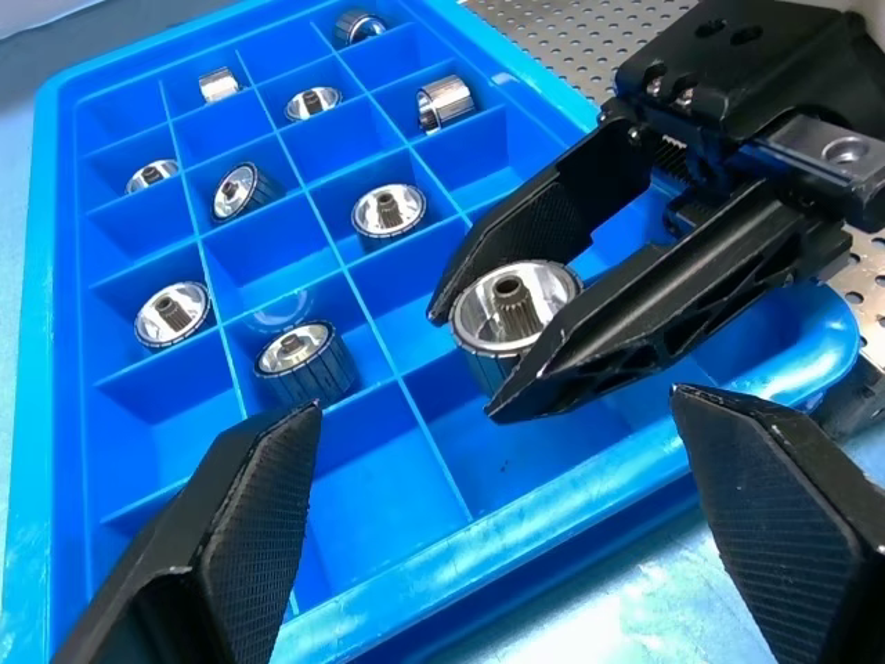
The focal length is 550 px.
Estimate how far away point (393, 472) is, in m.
0.203
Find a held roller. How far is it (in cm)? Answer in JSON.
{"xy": [516, 316], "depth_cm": 15.5}
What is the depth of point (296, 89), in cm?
29.5
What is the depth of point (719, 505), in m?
0.090
